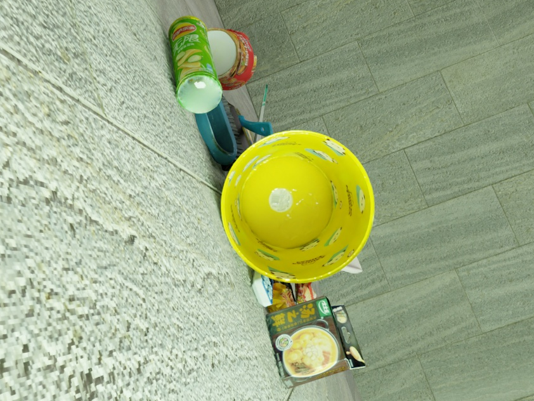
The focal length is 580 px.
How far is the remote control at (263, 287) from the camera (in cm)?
97.5
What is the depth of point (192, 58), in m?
0.928
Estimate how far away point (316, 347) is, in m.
0.881
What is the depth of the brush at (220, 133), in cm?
101.3
